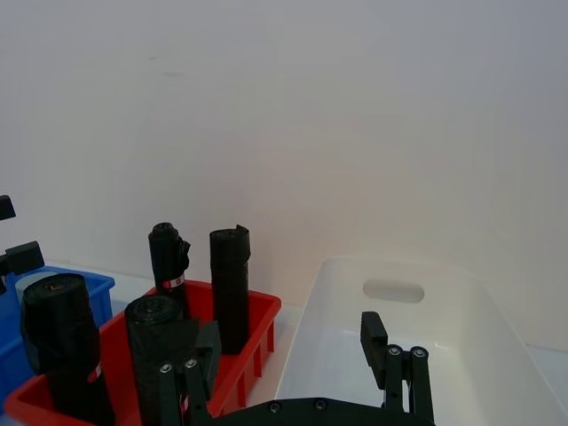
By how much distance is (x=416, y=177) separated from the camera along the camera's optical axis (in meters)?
0.45

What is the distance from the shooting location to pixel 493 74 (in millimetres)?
391

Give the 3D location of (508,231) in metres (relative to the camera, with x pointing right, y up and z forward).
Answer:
(0.285, -0.022, 0.437)

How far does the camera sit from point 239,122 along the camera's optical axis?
501 millimetres

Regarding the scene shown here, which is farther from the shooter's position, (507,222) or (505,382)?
(507,222)

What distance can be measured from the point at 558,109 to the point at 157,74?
51.6cm

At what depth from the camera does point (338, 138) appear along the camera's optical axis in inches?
18.33

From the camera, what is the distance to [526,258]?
440 mm

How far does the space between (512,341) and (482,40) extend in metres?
0.32

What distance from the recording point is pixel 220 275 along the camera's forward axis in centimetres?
41.7

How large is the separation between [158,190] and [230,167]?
0.14 metres

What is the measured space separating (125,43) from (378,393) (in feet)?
1.92

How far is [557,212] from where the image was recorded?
41.3cm

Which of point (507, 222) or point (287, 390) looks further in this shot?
point (507, 222)

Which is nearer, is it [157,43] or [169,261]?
[169,261]

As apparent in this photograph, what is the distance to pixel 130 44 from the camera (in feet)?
1.69

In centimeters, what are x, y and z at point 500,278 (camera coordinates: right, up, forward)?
(29.0, -8.6, 45.8)

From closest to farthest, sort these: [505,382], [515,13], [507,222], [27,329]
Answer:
1. [27,329]
2. [505,382]
3. [515,13]
4. [507,222]

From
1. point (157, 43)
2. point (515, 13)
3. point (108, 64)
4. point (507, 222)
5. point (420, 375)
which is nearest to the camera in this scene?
point (420, 375)

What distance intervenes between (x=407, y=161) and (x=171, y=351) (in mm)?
355

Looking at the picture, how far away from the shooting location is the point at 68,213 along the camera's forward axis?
25.75 inches

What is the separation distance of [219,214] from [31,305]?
0.31m

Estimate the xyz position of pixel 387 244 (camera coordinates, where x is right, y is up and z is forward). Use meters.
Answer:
(0.149, -0.044, 0.491)
